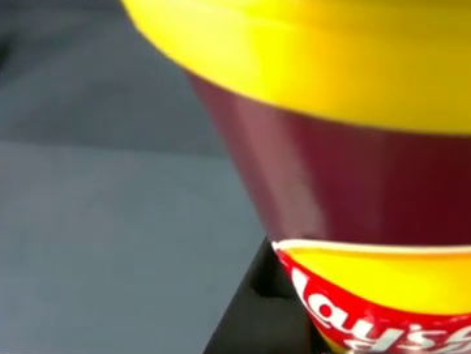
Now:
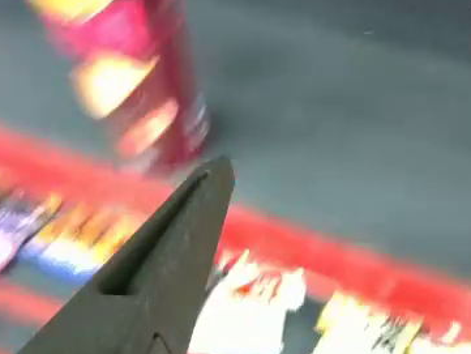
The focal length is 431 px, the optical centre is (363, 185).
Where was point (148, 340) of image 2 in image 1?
on the gripper
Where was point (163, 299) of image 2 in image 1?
on the gripper
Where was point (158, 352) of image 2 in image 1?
on the gripper
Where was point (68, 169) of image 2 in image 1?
out of view
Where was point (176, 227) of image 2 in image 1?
on the gripper
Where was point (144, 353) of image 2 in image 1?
on the gripper
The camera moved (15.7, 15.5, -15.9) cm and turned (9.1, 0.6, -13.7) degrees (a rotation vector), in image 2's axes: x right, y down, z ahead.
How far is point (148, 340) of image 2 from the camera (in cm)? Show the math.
Same point in image 1: it moves with the camera, so can't triangulate
Depth ≈ 7.5 cm
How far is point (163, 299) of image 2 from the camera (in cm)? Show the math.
Same point in image 1: it moves with the camera, so can't triangulate
Depth ≈ 8.1 cm
